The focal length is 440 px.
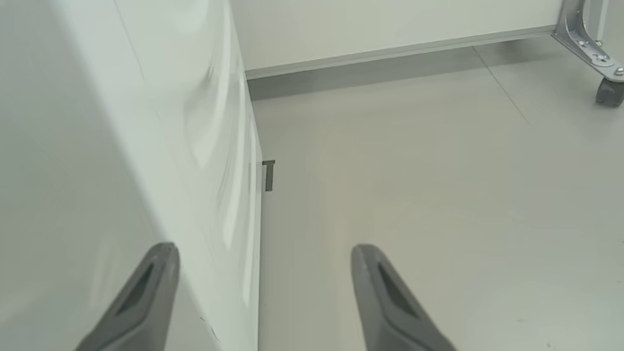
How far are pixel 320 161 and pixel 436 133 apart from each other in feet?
0.64

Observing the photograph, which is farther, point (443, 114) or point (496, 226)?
point (443, 114)

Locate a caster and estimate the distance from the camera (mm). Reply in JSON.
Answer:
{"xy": [613, 90], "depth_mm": 757}

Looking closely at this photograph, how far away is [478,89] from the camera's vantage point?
2.790 ft

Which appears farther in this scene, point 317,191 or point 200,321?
point 317,191

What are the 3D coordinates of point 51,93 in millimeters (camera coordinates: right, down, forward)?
(-110, -35, 176)

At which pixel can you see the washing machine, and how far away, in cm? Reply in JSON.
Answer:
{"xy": [78, 119], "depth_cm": 18.5}

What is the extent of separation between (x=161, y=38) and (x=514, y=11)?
2.385ft

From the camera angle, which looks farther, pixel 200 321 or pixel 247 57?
pixel 247 57

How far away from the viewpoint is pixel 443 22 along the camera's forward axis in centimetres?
81.6

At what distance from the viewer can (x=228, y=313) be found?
353 millimetres

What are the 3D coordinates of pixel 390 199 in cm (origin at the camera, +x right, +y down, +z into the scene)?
(10.8, 3.5, 64.8)

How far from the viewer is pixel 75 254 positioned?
9.34 inches

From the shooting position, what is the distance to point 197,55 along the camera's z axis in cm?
35.5

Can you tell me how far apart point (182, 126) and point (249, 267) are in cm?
22.6

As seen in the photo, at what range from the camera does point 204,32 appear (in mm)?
394

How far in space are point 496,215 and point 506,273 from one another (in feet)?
0.31

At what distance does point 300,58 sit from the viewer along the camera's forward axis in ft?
2.68

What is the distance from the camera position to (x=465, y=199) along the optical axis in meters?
0.64
